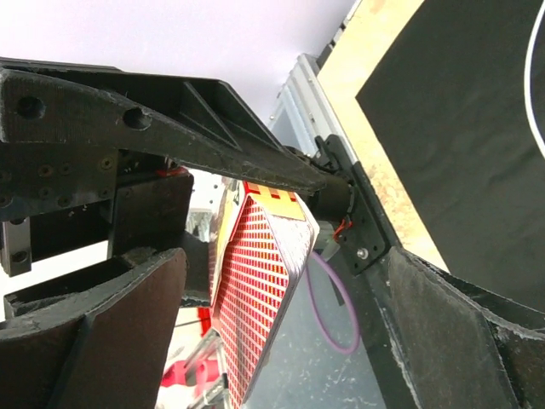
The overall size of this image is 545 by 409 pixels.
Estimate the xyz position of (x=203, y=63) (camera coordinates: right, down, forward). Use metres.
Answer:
(-0.117, -0.238, 0.631)

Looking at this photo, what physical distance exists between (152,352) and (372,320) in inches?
14.51

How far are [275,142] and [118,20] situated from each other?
0.497 metres

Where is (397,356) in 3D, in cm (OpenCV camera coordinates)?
(13.6, 16.6, 39.4)

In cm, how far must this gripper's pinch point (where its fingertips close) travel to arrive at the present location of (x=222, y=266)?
3.1

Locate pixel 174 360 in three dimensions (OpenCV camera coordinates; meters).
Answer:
(-0.240, 0.387, 0.915)

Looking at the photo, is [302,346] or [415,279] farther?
[302,346]

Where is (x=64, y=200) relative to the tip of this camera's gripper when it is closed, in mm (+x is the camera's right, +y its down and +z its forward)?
(-93, -30, 13)

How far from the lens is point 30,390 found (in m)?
0.062

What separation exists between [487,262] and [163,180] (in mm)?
289

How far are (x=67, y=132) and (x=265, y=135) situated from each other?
0.083 meters

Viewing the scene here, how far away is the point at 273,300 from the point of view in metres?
0.119

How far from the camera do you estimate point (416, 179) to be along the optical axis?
0.404m

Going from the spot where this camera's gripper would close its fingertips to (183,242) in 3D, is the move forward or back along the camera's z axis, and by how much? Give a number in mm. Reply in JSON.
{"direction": "forward", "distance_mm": 71}

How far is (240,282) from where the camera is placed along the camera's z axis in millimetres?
144

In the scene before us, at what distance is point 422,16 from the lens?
1.373 ft

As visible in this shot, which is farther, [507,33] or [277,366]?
[277,366]

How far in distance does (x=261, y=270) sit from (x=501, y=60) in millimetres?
333

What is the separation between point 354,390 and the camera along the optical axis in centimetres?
44.7

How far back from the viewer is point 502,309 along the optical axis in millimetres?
83

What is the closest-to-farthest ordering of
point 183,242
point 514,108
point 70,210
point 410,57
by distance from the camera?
point 70,210 < point 183,242 < point 514,108 < point 410,57

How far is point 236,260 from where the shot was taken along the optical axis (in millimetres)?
151

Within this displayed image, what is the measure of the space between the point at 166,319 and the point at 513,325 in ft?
0.333

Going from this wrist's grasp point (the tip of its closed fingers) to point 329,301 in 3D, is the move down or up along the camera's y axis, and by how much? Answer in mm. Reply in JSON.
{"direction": "down", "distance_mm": 106}

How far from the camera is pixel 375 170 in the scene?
1.526ft

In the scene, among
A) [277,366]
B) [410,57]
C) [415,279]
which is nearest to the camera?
[415,279]

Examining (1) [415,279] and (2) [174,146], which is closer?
(1) [415,279]
